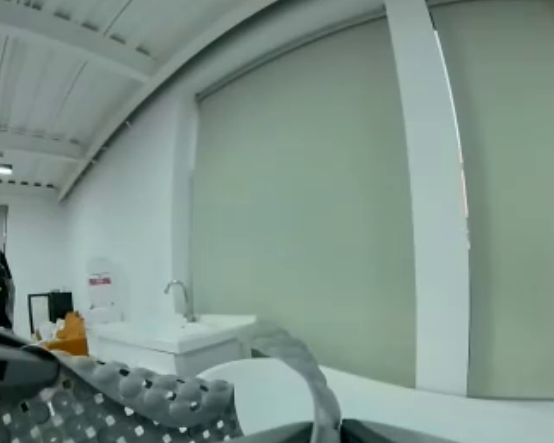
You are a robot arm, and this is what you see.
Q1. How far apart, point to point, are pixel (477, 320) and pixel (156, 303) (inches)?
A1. 80.7 inches.

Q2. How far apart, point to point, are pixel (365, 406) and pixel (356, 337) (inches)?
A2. 14.0 inches.

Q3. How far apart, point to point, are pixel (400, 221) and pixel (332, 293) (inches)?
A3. 19.0 inches.

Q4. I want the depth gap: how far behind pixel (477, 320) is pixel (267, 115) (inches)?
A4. 35.2 inches.

